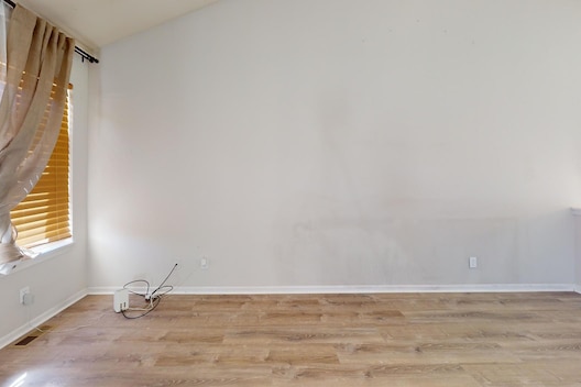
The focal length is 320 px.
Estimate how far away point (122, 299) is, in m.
2.992
